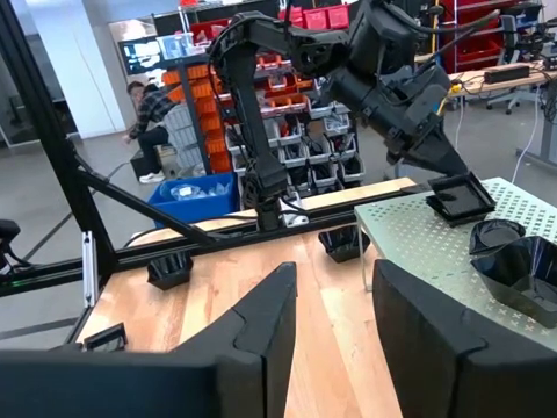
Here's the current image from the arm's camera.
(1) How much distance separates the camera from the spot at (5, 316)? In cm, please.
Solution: roughly 226.8 cm
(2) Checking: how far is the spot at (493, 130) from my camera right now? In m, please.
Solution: roughly 3.564 m
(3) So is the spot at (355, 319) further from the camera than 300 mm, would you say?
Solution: yes
